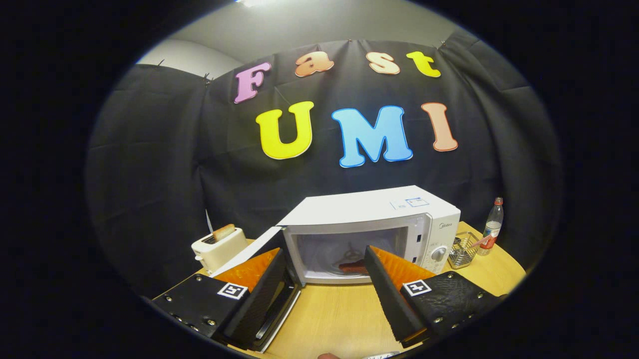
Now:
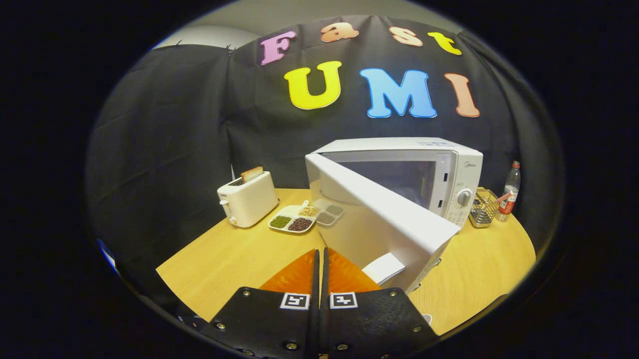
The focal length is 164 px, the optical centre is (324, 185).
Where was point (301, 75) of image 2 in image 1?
[272, 119]
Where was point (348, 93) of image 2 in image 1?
[319, 140]
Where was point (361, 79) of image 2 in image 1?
[333, 123]
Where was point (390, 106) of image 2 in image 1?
[363, 152]
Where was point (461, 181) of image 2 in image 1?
[435, 241]
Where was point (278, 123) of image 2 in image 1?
[249, 172]
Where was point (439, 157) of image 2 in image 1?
[412, 222]
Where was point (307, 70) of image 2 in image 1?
[279, 112]
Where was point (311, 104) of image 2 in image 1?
[282, 153]
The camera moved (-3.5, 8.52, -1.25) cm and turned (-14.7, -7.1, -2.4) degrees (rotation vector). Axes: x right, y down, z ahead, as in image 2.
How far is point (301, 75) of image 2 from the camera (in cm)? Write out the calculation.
In image 1: (272, 119)
Lens distortion: too large to triangulate
Depth ≈ 65.8 cm
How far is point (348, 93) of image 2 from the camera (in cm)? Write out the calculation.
In image 1: (319, 140)
Lens distortion: too large to triangulate
Depth ≈ 64.5 cm
